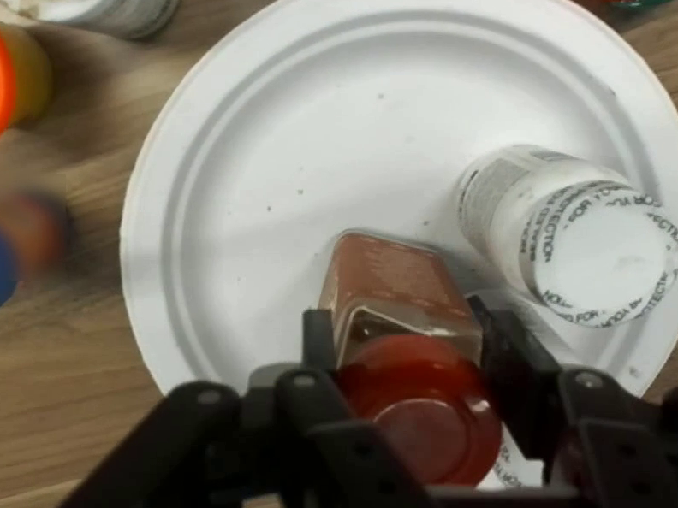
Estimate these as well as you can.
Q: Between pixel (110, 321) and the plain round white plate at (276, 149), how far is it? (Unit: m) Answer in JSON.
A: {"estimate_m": 0.103}
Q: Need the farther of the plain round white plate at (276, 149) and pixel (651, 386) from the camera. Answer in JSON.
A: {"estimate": "pixel (651, 386)"}
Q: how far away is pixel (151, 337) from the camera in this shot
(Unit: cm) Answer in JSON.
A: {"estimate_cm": 24.1}
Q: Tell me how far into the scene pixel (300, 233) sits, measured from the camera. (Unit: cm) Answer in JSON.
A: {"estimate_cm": 25.3}
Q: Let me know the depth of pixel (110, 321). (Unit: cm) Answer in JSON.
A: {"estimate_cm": 26.2}
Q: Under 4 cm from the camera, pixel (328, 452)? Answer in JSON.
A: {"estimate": false}
